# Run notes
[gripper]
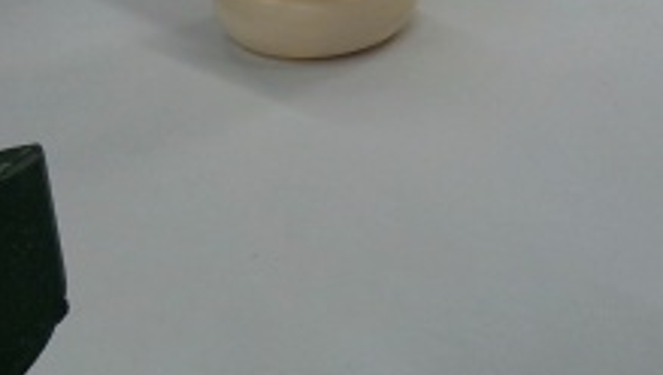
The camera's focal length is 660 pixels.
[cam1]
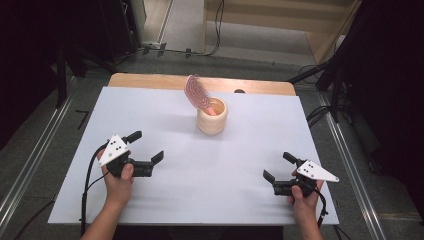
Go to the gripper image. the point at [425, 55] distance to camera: 0.310 meters
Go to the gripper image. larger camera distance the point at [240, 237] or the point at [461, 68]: the point at [461, 68]
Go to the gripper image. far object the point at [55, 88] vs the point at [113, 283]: the point at [55, 88]
